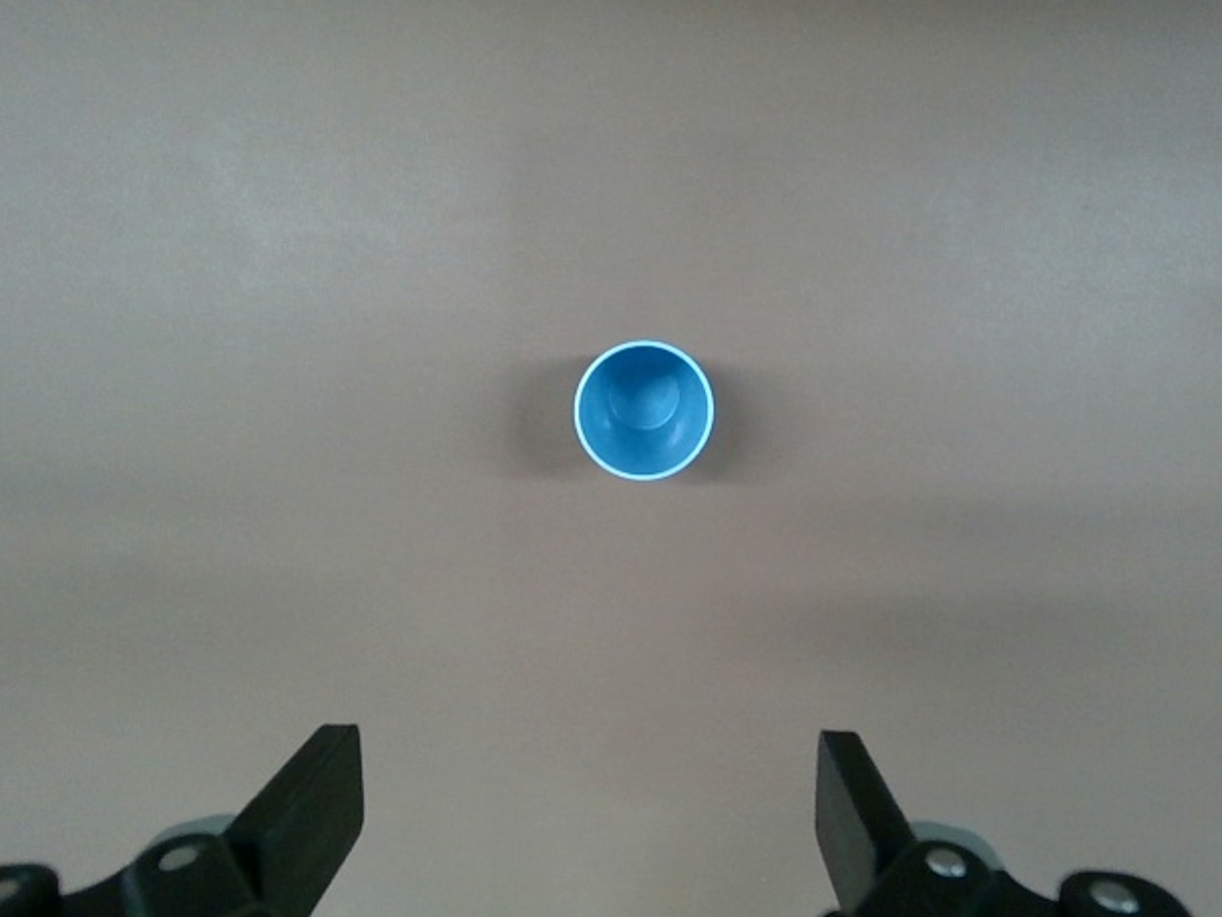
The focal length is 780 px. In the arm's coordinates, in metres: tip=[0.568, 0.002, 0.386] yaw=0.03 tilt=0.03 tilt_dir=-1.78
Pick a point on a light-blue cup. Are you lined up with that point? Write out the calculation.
Light-blue cup: pixel (646, 399)
Spot straight below the gripper: (631, 470)
Offset right in the image ≈ 0.012 m
Offset up in the image ≈ 0.051 m
Image right, in the arm's axes = (cos(yaw), sin(yaw)) = (cos(0.03), sin(0.03)) = (1.000, 0.030)
Image up, in the arm's axes = (-sin(yaw), cos(yaw)) = (-0.030, 1.000)
Move = offset right · image right + offset up · image up = 0.012 · (1.000, 0.030) + 0.051 · (-0.030, 1.000) = (0.010, 0.051) m
Target = tip + move = (0.568, 0.002) + (0.010, 0.051) = (0.578, 0.053) m
Distance to move = √(0.010² + 0.051²) = 0.052 m
Lined up (within 0.02 m)? 0.052 ≥ 0.02, so no
